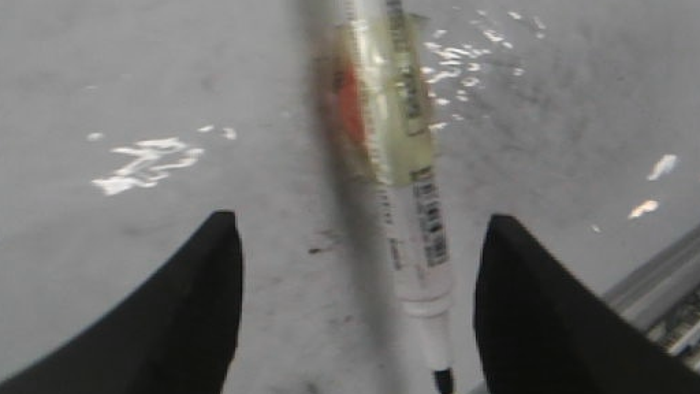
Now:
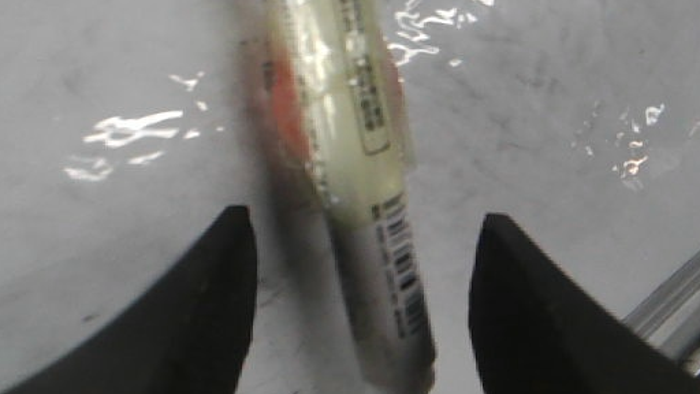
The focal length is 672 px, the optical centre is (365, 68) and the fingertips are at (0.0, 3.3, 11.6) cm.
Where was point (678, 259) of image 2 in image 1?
[652, 250]
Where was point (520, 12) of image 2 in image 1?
[521, 44]
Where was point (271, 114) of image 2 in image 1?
[337, 110]
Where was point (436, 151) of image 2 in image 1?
[454, 147]
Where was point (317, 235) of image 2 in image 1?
[369, 199]
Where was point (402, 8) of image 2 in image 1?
[431, 39]
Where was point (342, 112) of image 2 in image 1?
[391, 105]
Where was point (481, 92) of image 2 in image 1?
[490, 104]
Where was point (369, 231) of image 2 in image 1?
[408, 189]
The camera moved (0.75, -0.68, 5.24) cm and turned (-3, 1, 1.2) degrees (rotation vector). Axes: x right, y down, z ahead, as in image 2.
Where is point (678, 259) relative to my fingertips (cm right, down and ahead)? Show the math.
In image 1: (652, 250)
Lens distortion: small
Corrected for the turn = (652, 250) rotated by (3, -1, -1.2) degrees = (638, 206)
Shift in y = 206 - 259 = -53 px
Pixels from centre = 206 - 68 = 138 px
Depth = (focal length * move down - pixels from centre * move ahead) / shift = (672 * (-0.68) - 138 * 5.24) / (-53) = (-456.96 - 723.12) / (-53) = -1180.08 / (-53) = 22.3 cm
Right of the camera = (x - centre x) * depth / focal length = (678 - 365) * 22.3 / 672 = 10.4 cm
Down from the camera = (y - centre y) * depth / focal length = (259 - 68) * 22.3 / 672 = 6.3 cm
From the fingertips = (right, down, depth) - fingertips = (10.4, 6.3, 22.3) - (0.0, 3.3, 11.6) = (10.4, 3.0, 10.7) cm
If I closed now, would that point be between the fingertips? no
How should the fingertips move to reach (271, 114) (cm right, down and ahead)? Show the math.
In image 1: (337, 110)
Lens distortion: small
Corrected for the turn = (337, 110) rotated by (3, -1, -1.2) degrees = (326, 75)
Shift in x = 326 - 271 = 55 px
Pixels from centre = 326 - 365 = -39 px
Depth = (focal length * move right - pixels from centre * move ahead) / shift = (672 * 0.75 - (-39) * 5.24) / 55 = (504 - (-204.36)) / 55 = 708.36 / 55 = 12.9 cm
Right of the camera = (x - centre x) * depth / focal length = (271 - 365) * 12.9 / 672 = -1.8 cm
Down from the camera = (y - centre y) * depth / focal length = (114 - 68) * 12.9 / 672 = 0.9 cm
From the fingertips = (right, down, depth) - fingertips = (-1.8, 0.9, 12.9) - (0.0, 3.3, 11.6) = (-1.8, -2.4, 1.3) cm
If I closed now, would that point be between the fingertips? no
